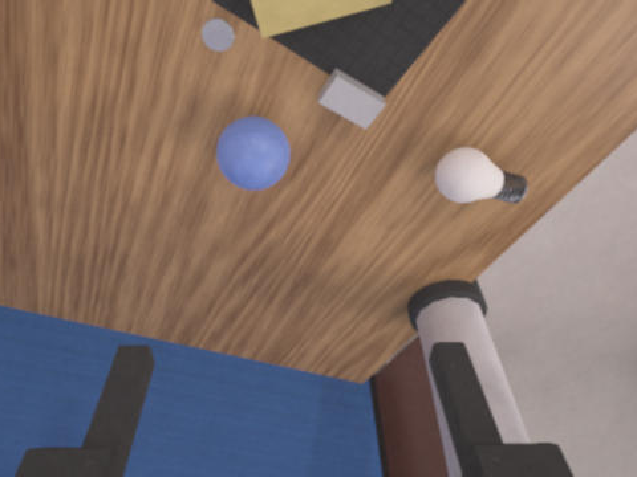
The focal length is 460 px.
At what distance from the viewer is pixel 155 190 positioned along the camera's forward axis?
0.428m

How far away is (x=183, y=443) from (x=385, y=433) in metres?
1.987

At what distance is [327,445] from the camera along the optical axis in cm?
60.8

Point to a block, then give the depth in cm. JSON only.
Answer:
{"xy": [351, 98], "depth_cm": 35.9}

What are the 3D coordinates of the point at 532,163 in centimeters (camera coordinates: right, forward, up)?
(19.3, 43.1, 6.8)

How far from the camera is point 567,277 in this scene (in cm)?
203.8

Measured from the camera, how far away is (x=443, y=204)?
46.0 centimetres

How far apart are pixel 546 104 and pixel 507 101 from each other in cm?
3.2

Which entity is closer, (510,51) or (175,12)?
(175,12)

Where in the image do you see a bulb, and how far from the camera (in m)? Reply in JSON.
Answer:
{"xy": [477, 178], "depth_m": 0.383}

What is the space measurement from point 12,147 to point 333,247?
0.315m

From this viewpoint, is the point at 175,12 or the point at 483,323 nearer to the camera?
the point at 175,12

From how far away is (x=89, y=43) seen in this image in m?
0.330

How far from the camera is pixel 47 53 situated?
33.3cm

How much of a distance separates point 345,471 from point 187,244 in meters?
0.359

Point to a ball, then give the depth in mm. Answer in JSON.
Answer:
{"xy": [252, 153], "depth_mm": 342}

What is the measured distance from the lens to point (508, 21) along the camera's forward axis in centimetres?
34.1

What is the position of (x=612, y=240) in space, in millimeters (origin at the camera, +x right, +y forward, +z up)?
(1151, 1889, -8)

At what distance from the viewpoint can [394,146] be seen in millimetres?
409

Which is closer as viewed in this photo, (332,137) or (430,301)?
(332,137)

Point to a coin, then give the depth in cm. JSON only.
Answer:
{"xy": [218, 35], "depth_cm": 33.1}
